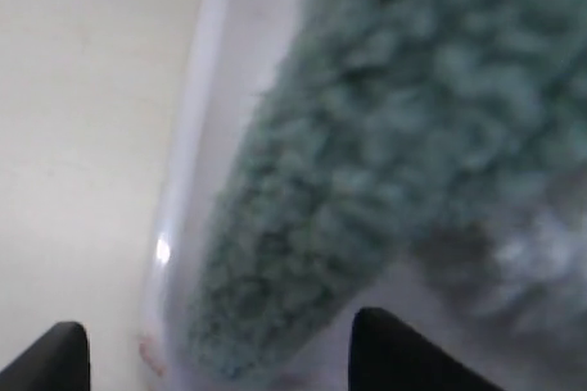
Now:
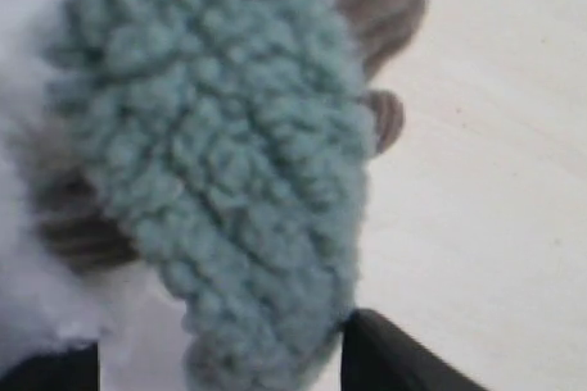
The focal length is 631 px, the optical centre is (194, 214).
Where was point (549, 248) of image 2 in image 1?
out of view
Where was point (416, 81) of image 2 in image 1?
out of view
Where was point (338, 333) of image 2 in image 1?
on the gripper
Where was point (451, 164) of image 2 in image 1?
out of view
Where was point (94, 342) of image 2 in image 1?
on the gripper
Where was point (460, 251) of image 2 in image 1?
out of view
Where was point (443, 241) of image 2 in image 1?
out of view
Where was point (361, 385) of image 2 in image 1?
on the gripper
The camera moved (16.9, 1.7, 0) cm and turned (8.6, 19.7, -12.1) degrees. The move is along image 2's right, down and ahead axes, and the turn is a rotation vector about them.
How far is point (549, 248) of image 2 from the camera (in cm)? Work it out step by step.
Match in image 1: out of view, so can't triangulate
Estimated depth ≈ 24.3 cm
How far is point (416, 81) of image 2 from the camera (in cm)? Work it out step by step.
Match in image 1: out of view, so can't triangulate
Estimated depth ≈ 25.1 cm
